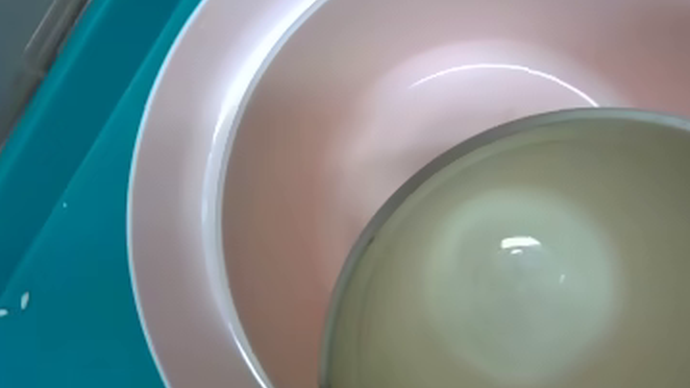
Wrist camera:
- the small white cup at pixel x=604, y=340 compared to the pale pink plate at pixel x=170, y=304, nearer: the small white cup
- which farther point x=635, y=262 vs point x=291, y=93: point x=291, y=93
- the white bowl at pixel x=644, y=304 camera depth: 13.0cm
- point x=498, y=260 depth from viewpoint: 14.3cm
- point x=552, y=223 compared to point x=212, y=317, nearer: point x=552, y=223
